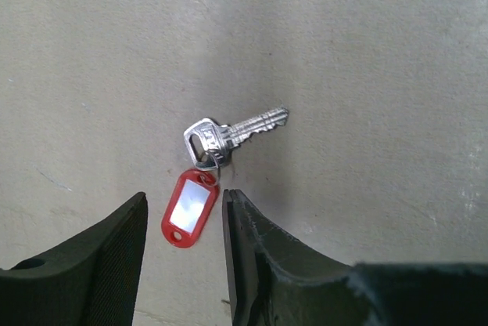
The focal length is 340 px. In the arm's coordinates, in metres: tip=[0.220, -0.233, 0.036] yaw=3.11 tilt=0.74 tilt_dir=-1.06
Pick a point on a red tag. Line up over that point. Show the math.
Red tag: at (196, 186)
Where the gripper would land: (211, 179)
Offset right in the picture: about -0.007 m
Offset up in the picture: about -0.005 m
Picture right, in the arm's axes = (cos(yaw), sin(yaw)) = (cos(3.11), sin(3.11)) = (-1.000, 0.032)
Picture up, in the arm's axes = (-sin(yaw), cos(yaw)) = (-0.032, -1.000)
Move = offset right * picture right + offset up * picture up = -0.007 * (-1.000, 0.032) + (-0.005) * (-0.032, -1.000) = (0.007, 0.005) m
New position = tip + move = (0.220, -0.233) + (0.007, 0.005) = (0.227, -0.228) m
Length of the move = sqrt(0.007^2 + 0.005^2) = 0.009 m
Lined up before the move (within 0.02 m)? 0.009 < 0.02, so yes
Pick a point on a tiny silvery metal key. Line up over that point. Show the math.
Tiny silvery metal key: at (222, 137)
Where the gripper would land: (211, 179)
Offset right in the picture: about 0.006 m
Offset up in the picture: about 0.022 m
Picture right, in the arm's axes = (cos(yaw), sin(yaw)) = (cos(3.11), sin(3.11)) = (-1.000, 0.032)
Picture up, in the arm's axes = (-sin(yaw), cos(yaw)) = (-0.032, -1.000)
Move = offset right * picture right + offset up * picture up = 0.006 * (-1.000, 0.032) + 0.022 * (-0.032, -1.000) = (-0.007, -0.022) m
New position = tip + move = (0.220, -0.233) + (-0.007, -0.022) = (0.213, -0.255) m
Length of the move = sqrt((-0.007)^2 + (-0.022)^2) = 0.023 m
Lined up before the move (within 0.02 m)? 0.023 >= 0.02, so no
